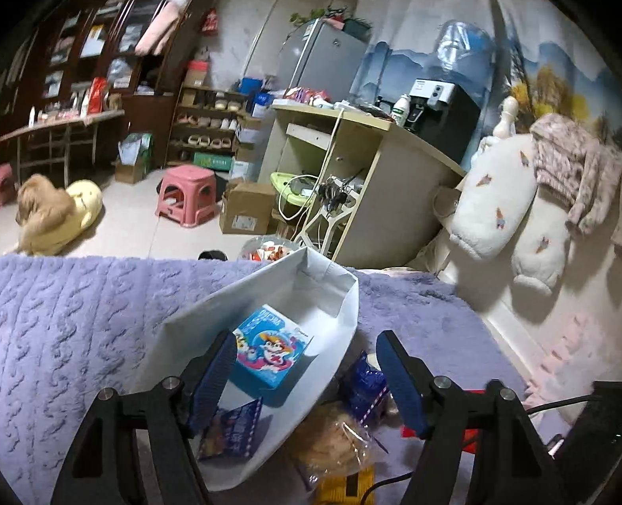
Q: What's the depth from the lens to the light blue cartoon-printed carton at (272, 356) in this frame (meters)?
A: About 0.258 meters.
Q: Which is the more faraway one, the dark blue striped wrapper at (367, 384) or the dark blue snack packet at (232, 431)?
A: The dark blue striped wrapper.
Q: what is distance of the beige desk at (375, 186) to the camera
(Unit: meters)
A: About 0.598 meters.
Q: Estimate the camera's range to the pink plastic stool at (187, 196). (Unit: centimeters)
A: About 109.4 centimeters.
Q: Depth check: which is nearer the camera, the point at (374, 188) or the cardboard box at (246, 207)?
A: The point at (374, 188).
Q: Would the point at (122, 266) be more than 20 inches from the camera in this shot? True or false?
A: False.
